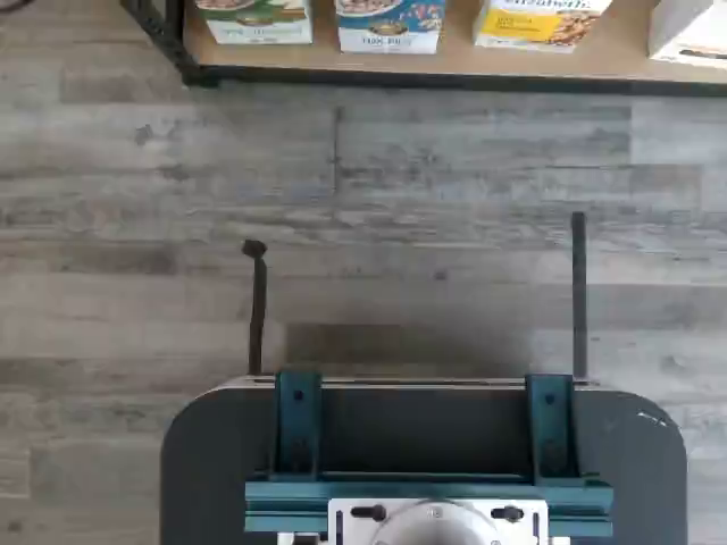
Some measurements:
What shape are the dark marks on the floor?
long, thin strips
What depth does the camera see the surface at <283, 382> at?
It's 64.4cm away.
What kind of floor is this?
grey wood-look planks
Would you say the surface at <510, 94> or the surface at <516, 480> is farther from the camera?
The surface at <510, 94>.
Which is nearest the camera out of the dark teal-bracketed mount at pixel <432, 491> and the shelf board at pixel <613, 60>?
Pretty sure it's the dark teal-bracketed mount.
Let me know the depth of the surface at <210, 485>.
About 66.1cm.
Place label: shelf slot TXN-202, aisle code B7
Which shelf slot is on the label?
TXN-202
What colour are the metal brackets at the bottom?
dark teal
